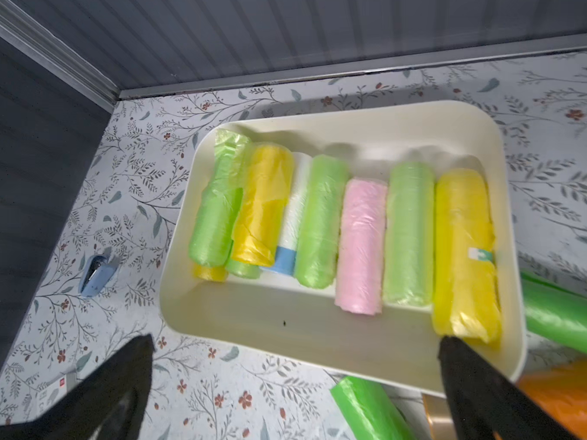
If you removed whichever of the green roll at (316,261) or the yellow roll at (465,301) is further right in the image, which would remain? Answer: the green roll
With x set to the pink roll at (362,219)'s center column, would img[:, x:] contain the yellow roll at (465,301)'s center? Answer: yes
